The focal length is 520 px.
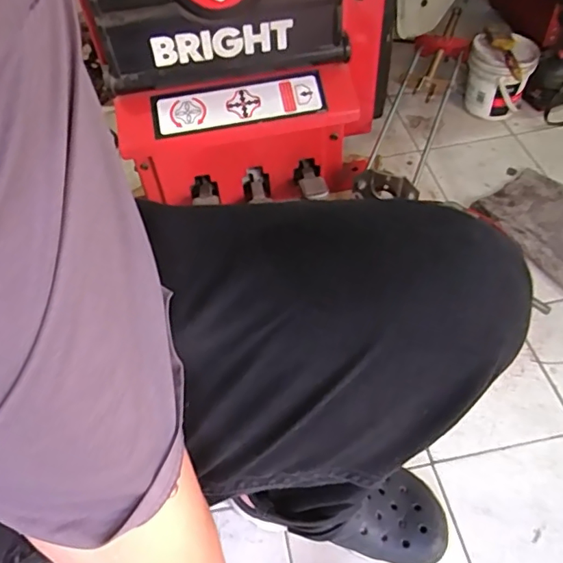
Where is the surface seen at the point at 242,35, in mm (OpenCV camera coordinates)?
(-51, -327, 698)

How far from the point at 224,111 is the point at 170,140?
0.089 metres

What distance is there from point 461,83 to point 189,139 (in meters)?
0.694

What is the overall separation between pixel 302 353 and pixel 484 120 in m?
1.008

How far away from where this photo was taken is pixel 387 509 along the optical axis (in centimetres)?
59.0

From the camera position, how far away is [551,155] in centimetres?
103.1

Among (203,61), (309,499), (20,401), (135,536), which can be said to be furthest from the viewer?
(203,61)

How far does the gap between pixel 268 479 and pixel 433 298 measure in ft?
0.471

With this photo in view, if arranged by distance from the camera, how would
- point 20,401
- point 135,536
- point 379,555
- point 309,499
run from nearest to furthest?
point 20,401 < point 135,536 < point 309,499 < point 379,555

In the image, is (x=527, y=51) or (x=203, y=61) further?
(x=527, y=51)

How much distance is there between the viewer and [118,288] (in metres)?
0.220

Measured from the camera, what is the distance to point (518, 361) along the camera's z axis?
756 mm

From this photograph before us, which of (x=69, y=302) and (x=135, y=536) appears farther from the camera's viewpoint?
(x=135, y=536)

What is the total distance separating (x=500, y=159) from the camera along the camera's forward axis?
1023 mm

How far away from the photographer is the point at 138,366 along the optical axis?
22.7cm

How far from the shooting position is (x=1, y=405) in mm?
177

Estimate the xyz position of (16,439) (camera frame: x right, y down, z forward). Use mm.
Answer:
(-95, 57, 188)

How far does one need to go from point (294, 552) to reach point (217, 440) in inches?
15.92

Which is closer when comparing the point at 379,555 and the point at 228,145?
the point at 379,555

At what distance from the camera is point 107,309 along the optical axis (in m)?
0.209

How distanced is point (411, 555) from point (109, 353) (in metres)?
0.500

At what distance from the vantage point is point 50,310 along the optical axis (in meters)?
0.175

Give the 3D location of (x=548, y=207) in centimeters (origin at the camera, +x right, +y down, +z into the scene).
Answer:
(47.2, -13.0, 92.9)
